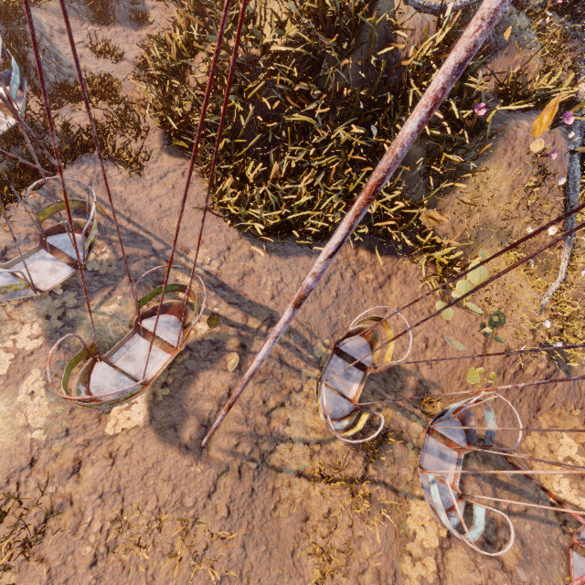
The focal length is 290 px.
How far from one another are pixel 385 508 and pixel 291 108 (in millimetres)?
9070

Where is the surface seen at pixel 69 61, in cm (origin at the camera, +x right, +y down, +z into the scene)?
(-668, -693, 878)

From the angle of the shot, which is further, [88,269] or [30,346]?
[88,269]

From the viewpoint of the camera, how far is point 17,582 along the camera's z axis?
3.63 meters

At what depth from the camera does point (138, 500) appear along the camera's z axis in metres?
4.36

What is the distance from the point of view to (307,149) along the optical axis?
7605mm

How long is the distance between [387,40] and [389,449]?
9.00 meters

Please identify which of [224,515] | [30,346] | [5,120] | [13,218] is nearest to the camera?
[224,515]

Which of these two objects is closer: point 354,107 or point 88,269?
point 88,269

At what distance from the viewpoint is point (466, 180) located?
8.13 meters

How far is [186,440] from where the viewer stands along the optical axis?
195 inches

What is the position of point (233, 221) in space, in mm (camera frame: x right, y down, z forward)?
(-1401, -1683, 6949)

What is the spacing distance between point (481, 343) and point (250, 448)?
6.37m

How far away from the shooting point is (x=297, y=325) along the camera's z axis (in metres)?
6.62

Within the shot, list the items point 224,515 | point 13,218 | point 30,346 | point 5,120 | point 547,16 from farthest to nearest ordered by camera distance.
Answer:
point 547,16, point 5,120, point 13,218, point 30,346, point 224,515

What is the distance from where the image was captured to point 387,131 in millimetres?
7570

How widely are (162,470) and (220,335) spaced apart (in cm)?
252

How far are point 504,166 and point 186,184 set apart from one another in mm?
9210

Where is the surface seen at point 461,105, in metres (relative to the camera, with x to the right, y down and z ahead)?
(4.58, -5.07, 7.94)

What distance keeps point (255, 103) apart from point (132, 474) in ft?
28.8

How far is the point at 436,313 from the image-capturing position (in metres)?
2.69

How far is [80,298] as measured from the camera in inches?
225
